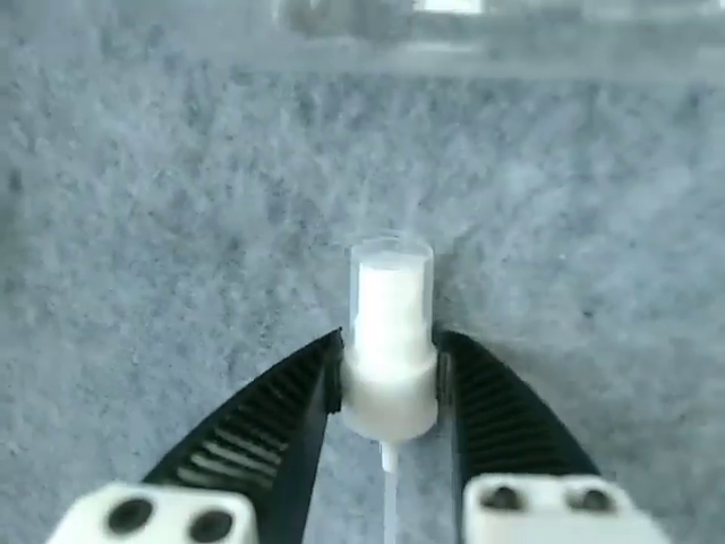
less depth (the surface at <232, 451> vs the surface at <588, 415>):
The surface at <232, 451>
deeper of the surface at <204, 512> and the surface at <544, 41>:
The surface at <544, 41>
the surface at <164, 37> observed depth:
12.0 cm
